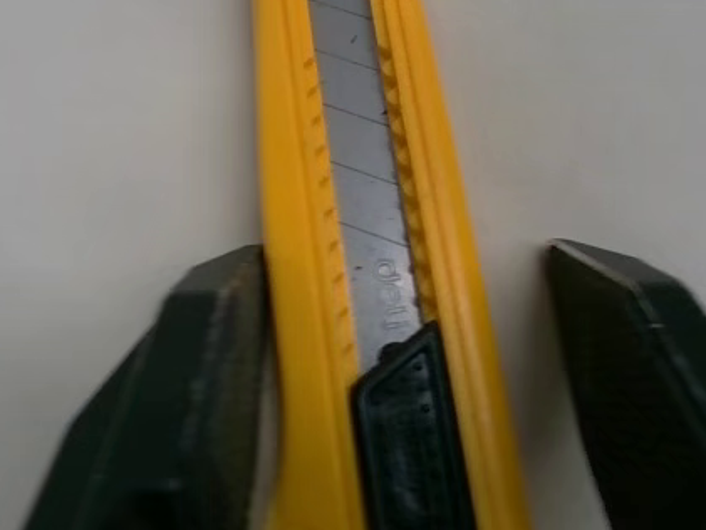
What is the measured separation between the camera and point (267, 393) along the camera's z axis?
94 millimetres

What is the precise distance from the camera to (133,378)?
2.67 inches

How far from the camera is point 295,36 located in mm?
108

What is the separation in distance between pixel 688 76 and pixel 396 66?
0.047 m

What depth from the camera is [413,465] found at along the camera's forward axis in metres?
0.081

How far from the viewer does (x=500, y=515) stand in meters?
0.079

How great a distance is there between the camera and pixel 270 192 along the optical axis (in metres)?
0.101

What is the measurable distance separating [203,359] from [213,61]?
5.9 centimetres

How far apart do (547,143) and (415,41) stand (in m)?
0.027

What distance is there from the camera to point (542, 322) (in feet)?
0.300

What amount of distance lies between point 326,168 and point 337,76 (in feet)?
0.058

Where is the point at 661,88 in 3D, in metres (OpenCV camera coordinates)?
(0.049, -0.028, 0.103)

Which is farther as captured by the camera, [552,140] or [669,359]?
[552,140]

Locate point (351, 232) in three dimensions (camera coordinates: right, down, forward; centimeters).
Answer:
(0.0, -0.5, 9.7)

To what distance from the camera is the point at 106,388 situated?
69 millimetres

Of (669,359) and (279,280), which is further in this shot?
(279,280)

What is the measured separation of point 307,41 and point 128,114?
3.2cm

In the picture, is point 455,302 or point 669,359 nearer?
point 669,359

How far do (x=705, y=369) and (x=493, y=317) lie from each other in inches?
1.25

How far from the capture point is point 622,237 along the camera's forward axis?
0.312 ft

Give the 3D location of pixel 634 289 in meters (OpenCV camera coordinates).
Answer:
(0.033, 0.003, 0.076)
